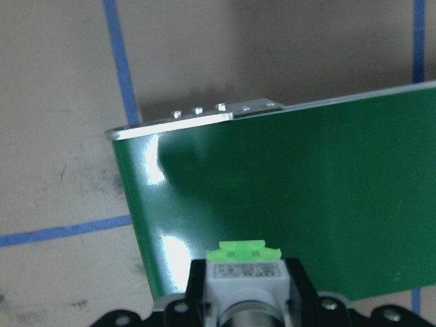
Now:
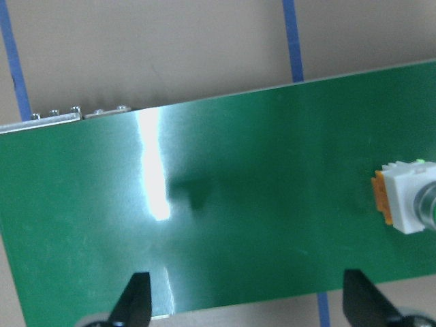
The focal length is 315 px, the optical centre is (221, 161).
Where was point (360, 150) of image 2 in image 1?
out of view
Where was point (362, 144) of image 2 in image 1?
out of view
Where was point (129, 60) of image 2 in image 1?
[211, 48]
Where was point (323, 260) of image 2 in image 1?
out of view
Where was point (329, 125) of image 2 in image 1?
out of view
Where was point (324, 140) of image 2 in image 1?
out of view
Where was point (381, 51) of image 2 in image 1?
out of view
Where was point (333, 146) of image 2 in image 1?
out of view
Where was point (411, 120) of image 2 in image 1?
out of view
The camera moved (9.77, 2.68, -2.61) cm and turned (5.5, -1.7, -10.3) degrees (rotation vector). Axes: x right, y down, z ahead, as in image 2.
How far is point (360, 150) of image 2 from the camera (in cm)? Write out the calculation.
In image 1: out of view, so can't triangulate
Depth by eye ≈ 22.4 cm
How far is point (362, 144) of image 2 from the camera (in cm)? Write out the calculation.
In image 1: out of view, so can't triangulate
Depth by eye ≈ 22.3 cm
